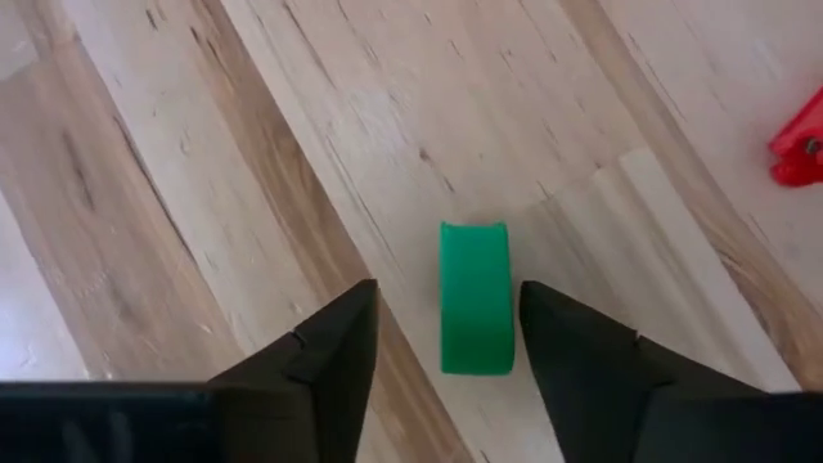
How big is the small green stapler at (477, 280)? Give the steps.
True size: about 3.6 cm
Edges: (477, 226), (477, 374)
Apparent size = 374 - 226 = 148 px
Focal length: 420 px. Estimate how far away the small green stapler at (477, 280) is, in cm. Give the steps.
Distance = focal length * true size / apparent size = 420 * 3.6 / 148 = 10.2 cm
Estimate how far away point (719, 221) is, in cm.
11.7
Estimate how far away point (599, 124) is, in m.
0.120
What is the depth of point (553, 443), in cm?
11.5
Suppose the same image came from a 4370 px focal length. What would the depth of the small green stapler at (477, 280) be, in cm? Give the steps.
Distance = focal length * true size / apparent size = 4370 * 3.6 / 148 = 106.3 cm
